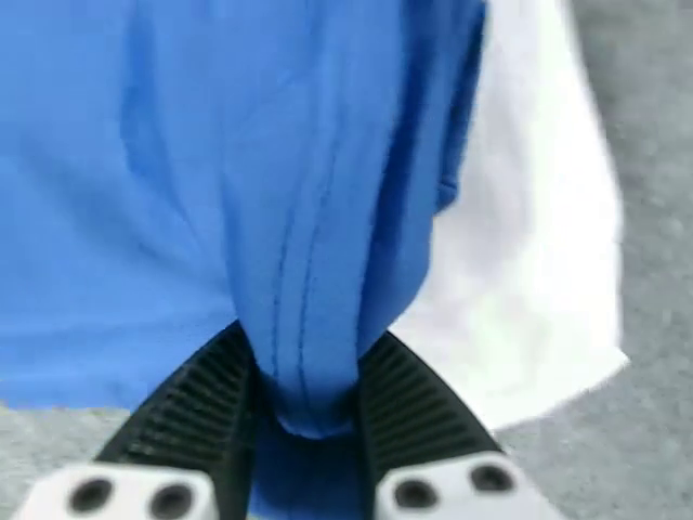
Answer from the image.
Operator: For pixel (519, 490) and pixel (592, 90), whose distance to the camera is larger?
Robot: pixel (592, 90)
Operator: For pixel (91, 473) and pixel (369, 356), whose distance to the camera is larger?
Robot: pixel (369, 356)
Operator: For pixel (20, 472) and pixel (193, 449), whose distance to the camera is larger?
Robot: pixel (20, 472)
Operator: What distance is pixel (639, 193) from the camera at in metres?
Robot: 0.221
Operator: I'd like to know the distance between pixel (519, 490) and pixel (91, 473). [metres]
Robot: 0.065
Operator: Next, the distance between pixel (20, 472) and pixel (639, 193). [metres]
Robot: 0.328
